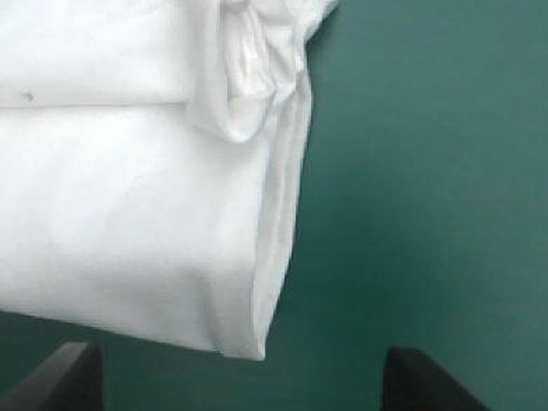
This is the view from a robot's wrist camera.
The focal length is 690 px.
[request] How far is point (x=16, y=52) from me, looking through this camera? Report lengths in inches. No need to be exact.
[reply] Roughly 8 inches from the viewpoint.
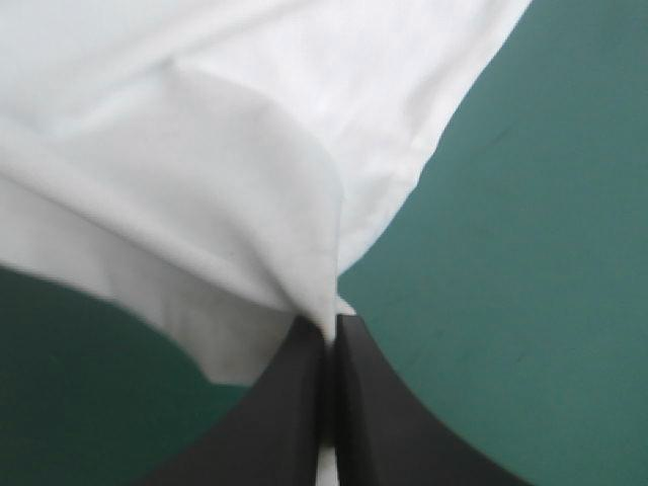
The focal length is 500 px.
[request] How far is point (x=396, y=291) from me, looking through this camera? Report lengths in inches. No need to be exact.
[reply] Roughly 10 inches from the viewpoint.
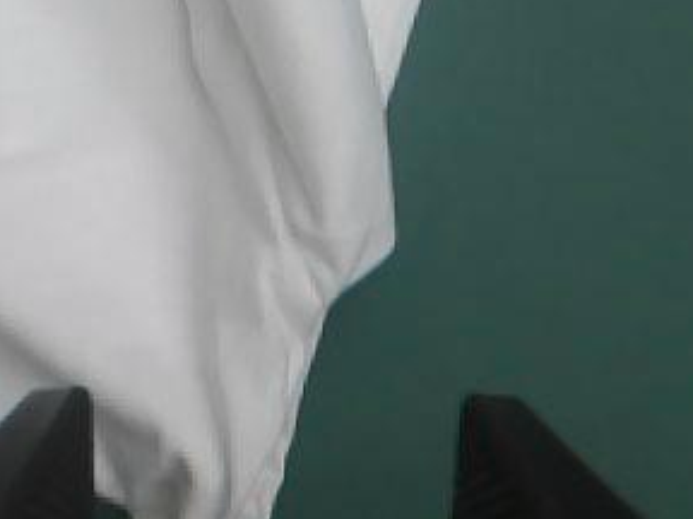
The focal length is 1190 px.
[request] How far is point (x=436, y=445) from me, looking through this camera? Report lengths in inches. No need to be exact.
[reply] Roughly 12 inches from the viewpoint.
